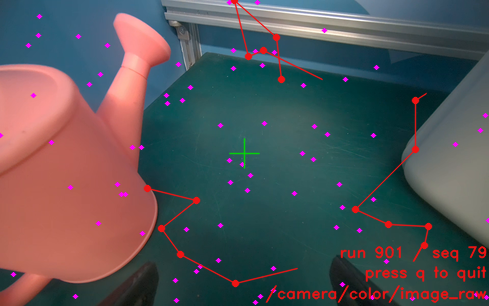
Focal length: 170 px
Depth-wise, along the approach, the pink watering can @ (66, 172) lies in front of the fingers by 11 millimeters.
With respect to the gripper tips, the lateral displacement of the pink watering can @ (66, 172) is 81 millimeters left.
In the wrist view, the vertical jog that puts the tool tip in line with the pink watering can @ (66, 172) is 50 millimeters up.
